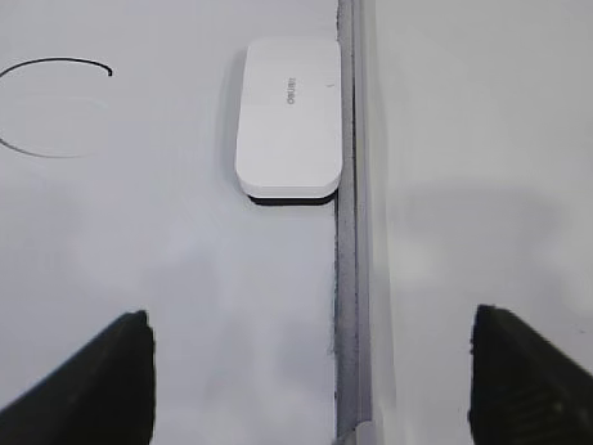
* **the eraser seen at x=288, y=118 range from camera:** 14.7 inches
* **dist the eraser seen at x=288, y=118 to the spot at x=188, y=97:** 3.6 inches
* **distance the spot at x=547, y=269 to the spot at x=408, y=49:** 7.8 inches
